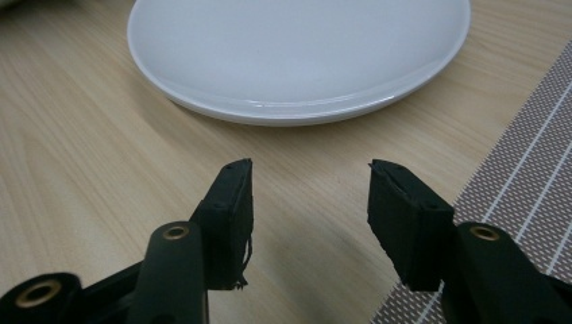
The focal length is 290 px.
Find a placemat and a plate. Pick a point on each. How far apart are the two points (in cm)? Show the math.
Placemat: pixel (516, 197), depth: about 12.6 cm
Plate: pixel (263, 62), depth: about 18.1 cm
Difference in the image plane: about 13.7 cm
Depth difference = 18.1 - 12.6 = 5.5 cm
Distance = sqrt(difference in the image plane^2 + depth difference^2) = sqrt(13.7^2 + 5.5^2) = 14.8 cm
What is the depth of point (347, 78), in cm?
16.8
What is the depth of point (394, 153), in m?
0.14
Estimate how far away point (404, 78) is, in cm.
14.5
